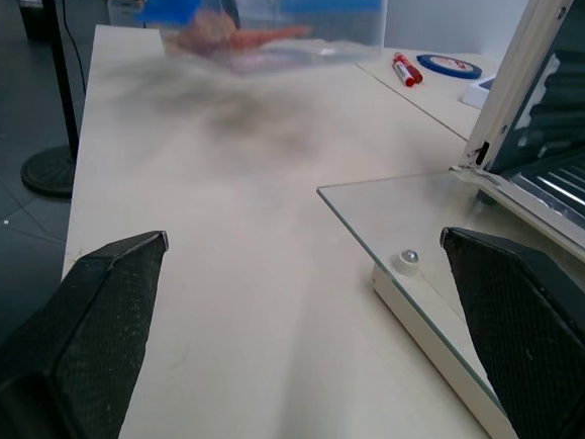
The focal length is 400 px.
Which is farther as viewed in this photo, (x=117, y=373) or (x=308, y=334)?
(x=308, y=334)

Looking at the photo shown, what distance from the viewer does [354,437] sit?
6.35 inches

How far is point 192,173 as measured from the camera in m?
0.310

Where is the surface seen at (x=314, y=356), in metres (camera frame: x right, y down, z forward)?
(0.010, 0.065, 0.191)

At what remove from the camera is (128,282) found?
0.078 metres

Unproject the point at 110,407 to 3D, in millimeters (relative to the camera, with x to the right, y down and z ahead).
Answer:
(-31, 32, 67)

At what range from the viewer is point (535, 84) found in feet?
0.917

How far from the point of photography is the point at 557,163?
1.067ft

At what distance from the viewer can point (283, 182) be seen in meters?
0.314

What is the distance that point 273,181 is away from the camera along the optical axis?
31.4 centimetres

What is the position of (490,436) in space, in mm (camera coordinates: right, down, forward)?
(83, 91, 169)

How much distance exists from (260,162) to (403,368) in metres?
0.204

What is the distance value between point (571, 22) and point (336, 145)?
194 mm

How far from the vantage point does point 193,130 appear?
1.189 feet

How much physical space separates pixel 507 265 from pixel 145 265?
0.073 m

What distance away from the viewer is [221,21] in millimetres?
288

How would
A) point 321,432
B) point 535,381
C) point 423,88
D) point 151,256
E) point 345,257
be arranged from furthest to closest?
point 423,88 > point 345,257 > point 321,432 > point 151,256 > point 535,381

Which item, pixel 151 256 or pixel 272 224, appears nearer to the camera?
pixel 151 256

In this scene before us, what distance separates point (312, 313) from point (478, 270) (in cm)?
13.5

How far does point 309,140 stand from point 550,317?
0.332 m

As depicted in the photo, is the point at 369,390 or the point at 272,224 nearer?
the point at 369,390

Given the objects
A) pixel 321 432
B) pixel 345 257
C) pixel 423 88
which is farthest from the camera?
pixel 423 88
